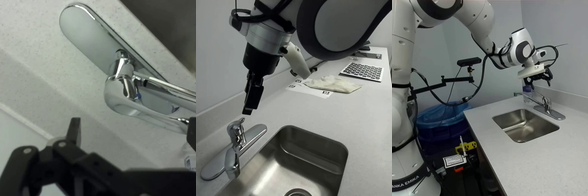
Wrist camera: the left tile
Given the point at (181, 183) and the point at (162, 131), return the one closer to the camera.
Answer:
The point at (181, 183)
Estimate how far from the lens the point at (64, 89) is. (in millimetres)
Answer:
About 401 millimetres
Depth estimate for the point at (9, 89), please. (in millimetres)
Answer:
About 332 millimetres
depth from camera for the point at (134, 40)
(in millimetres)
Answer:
About 306 millimetres
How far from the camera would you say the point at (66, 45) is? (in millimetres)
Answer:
About 336 millimetres
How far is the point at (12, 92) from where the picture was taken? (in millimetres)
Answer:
About 333 millimetres
